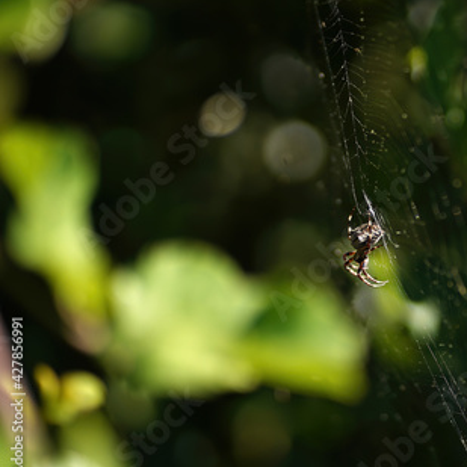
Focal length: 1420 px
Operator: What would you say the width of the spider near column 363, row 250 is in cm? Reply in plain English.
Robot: The spider near column 363, row 250: about 0.9 centimeters.
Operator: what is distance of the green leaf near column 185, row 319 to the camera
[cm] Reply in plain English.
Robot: 43.2 centimeters, roughly.
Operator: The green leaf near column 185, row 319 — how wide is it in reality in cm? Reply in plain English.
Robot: Roughly 4.8 centimeters.
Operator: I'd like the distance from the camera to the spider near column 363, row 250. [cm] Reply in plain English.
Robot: Around 34.7 centimeters.
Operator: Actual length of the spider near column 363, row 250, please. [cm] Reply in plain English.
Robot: About 1.6 centimeters.
